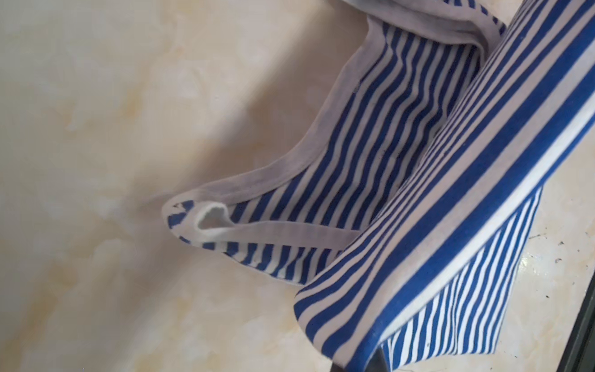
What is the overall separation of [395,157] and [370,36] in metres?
0.074

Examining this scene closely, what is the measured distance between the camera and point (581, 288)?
230 mm

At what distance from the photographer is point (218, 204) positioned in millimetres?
165

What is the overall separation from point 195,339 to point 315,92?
0.144 metres

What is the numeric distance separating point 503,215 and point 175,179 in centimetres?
15.1

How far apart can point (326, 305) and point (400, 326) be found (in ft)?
0.088

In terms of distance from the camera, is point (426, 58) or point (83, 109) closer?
point (83, 109)

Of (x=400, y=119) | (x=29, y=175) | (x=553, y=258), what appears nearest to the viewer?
(x=29, y=175)

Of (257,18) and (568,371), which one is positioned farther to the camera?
(568,371)

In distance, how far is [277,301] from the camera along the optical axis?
177 millimetres

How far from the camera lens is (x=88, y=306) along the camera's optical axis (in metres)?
0.161

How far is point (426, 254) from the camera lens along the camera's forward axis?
83 mm

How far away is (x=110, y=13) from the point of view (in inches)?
6.50

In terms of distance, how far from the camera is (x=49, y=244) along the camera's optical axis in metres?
0.159

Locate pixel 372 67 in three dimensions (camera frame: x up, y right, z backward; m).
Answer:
(0.070, 0.049, -0.188)

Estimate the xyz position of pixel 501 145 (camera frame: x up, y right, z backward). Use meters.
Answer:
(0.012, 0.065, -0.086)

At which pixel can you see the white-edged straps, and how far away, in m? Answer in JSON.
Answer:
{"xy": [245, 180], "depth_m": 0.174}

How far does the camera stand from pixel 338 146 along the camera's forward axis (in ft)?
0.600
